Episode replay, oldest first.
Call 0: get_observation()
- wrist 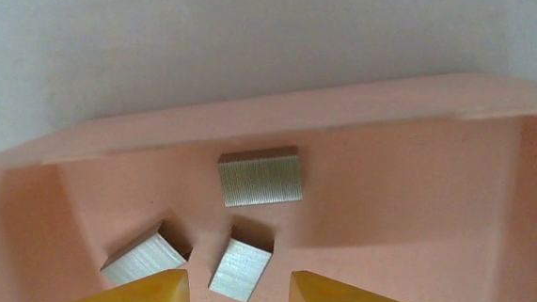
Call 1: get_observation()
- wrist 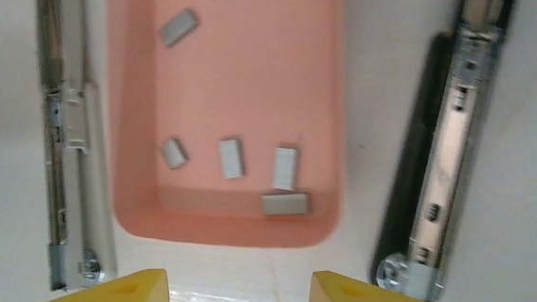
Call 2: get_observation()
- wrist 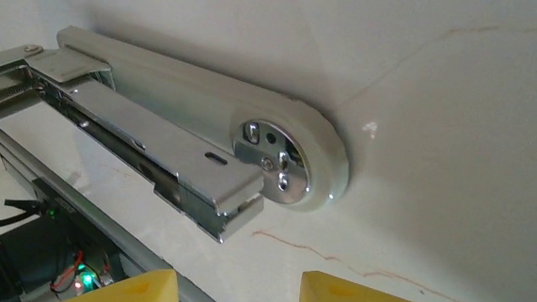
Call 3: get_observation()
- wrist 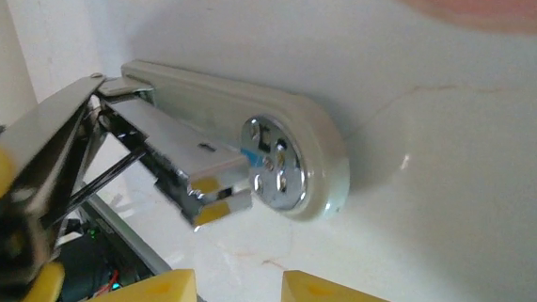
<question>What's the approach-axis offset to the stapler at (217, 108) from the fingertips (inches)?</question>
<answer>2.0 inches</answer>
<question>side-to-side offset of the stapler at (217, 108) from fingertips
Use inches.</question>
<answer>0.3 inches left</answer>
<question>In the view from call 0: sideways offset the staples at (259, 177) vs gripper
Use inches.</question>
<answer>0.2 inches right</answer>
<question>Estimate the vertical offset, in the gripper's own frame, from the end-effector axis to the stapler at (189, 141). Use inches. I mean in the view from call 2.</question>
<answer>1.1 inches up</answer>
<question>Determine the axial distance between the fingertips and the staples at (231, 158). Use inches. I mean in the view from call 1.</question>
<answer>5.3 inches</answer>
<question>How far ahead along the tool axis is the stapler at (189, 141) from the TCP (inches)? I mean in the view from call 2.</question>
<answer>1.0 inches</answer>
